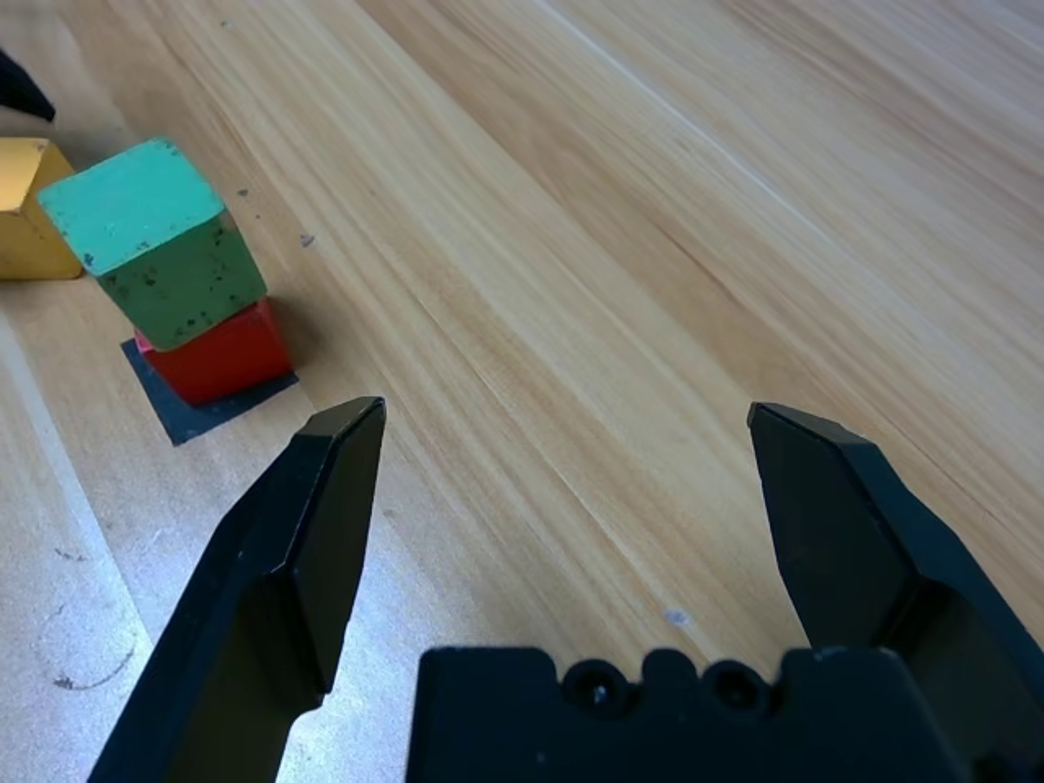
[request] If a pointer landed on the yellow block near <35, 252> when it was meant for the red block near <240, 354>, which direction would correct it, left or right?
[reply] Right
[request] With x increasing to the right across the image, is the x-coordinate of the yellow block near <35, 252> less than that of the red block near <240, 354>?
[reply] Yes
